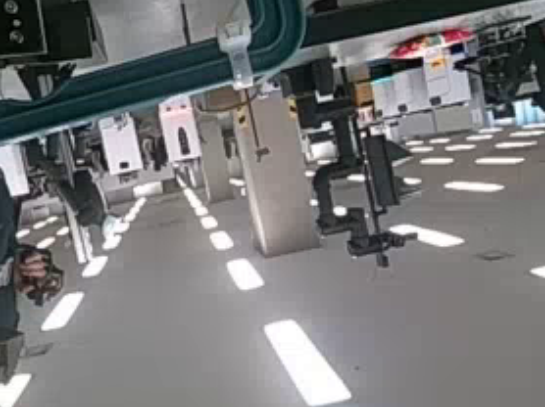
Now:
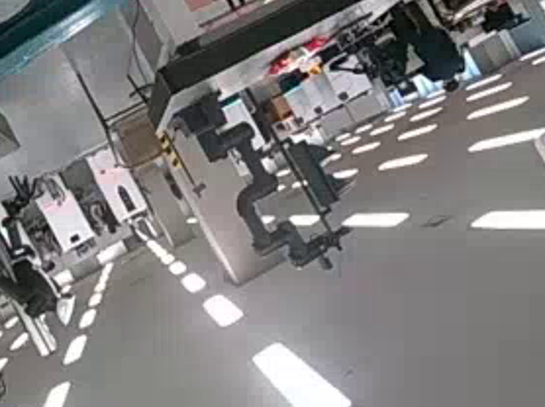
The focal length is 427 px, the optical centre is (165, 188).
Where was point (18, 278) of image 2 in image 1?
[76, 186]
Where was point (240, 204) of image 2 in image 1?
[317, 178]
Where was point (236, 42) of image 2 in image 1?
[378, 10]
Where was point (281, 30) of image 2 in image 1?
[430, 10]
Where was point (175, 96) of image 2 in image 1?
[296, 51]
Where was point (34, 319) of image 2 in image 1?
[80, 228]
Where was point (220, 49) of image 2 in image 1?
[357, 15]
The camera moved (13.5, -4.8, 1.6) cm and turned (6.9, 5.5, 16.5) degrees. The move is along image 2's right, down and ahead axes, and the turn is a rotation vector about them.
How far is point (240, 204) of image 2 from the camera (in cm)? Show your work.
Same point in image 1: (317, 178)
Lens distortion: small
Without the rotation = (317, 178) rotated by (-6.9, -5.5, -16.5) degrees = (271, 193)
Parallax in x = 271 - 240 = 31 px
Pixels from centre = 271 - 165 = 106 px
Depth = (focal length * move right - pixels from centre * move ahead) / parallax = (427 * 13.5 - 106 * 1.6) / 31 = (5764.5 - 169.6) / 31 = 5594.9 / 31 = 180.5 cm
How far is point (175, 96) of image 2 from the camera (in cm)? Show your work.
Same point in image 1: (296, 51)
Lens distortion: small
Without the rotation = (296, 51) rotated by (-6.9, -5.5, -16.5) degrees = (215, 84)
Parallax in x = 215 - 175 = 40 px
Pixels from centre = 215 - 165 = 50 px
Depth = (focal length * move right - pixels from centre * move ahead) / parallax = (427 * 13.5 - 50 * 1.6) / 40 = (5764.5 - 80) / 40 = 5684.5 / 40 = 142.1 cm
